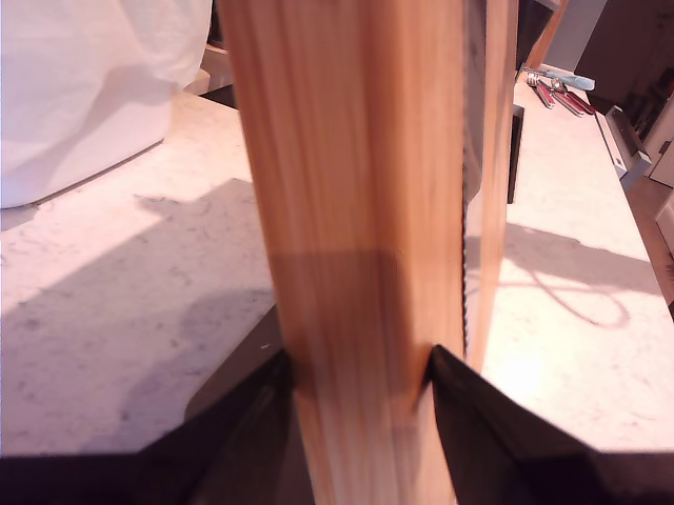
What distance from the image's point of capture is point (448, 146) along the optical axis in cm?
11.3

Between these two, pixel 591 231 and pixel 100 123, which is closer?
pixel 100 123

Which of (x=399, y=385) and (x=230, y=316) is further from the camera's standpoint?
(x=230, y=316)

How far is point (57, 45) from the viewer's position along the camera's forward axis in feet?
0.857

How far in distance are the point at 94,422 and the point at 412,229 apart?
0.176 metres

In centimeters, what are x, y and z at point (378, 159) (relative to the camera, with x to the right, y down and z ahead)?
(0.5, -1.8, 8.2)

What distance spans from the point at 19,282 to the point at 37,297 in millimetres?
16

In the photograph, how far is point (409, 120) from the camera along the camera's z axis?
0.083m

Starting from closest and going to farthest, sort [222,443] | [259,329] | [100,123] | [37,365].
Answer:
[222,443]
[37,365]
[259,329]
[100,123]

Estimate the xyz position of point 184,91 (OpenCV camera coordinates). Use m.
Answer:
(-0.191, -0.200, 0.558)

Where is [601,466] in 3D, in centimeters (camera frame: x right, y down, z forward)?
(2.9, 2.4, 5.5)

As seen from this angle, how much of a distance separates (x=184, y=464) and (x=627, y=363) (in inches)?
12.36

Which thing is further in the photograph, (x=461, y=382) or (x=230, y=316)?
(x=230, y=316)

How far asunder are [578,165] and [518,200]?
0.195 m

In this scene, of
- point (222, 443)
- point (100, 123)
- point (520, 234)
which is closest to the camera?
point (222, 443)

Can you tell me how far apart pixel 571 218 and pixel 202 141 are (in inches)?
14.35

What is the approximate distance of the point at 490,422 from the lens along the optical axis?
0.289 feet

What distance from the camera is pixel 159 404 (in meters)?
0.213

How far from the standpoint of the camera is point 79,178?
13.21 inches

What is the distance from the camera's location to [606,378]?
0.291m

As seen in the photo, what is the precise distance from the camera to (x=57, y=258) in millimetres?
275

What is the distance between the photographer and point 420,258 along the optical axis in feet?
0.327

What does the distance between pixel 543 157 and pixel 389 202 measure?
59.8 centimetres
